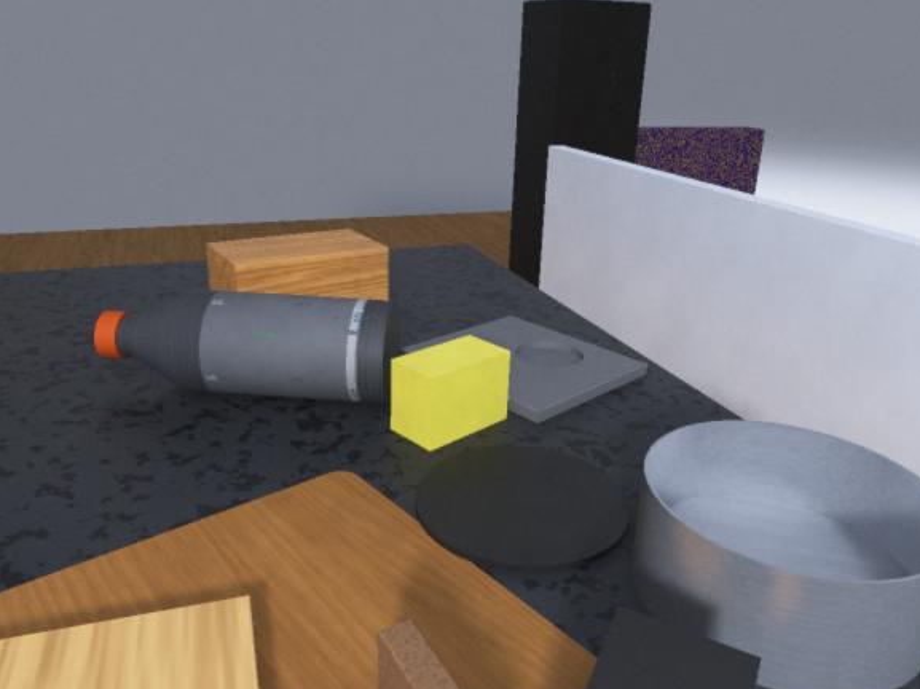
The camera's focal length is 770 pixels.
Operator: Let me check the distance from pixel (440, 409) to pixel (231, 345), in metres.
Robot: roughly 0.131 m
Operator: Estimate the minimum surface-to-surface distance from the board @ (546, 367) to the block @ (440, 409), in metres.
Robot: roughly 0.010 m
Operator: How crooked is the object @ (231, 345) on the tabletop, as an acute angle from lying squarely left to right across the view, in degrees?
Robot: roughly 5°
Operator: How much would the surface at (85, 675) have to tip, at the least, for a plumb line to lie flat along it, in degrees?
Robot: roughly 90°
